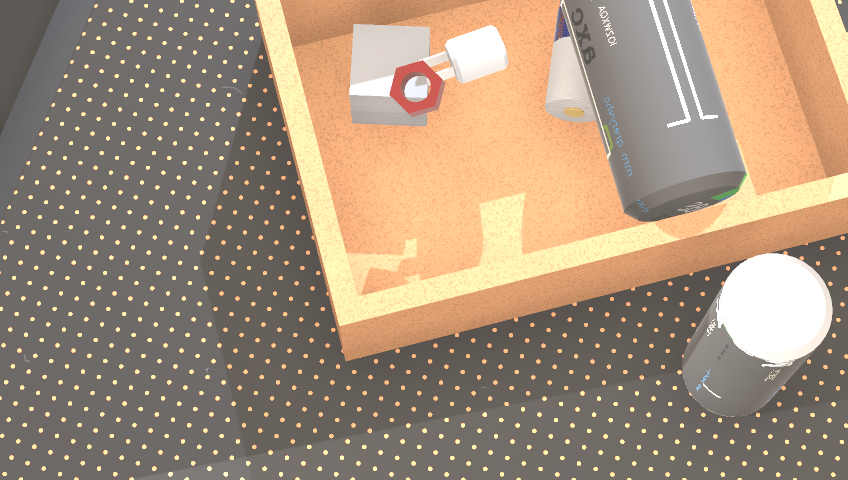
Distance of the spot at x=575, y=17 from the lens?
0.919 metres

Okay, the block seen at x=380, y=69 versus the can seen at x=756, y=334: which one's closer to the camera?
the can

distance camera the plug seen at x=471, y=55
0.928 metres

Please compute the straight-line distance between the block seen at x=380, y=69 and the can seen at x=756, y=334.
0.264 metres

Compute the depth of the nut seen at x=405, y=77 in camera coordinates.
0.922 metres

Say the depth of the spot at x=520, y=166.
0.973 metres

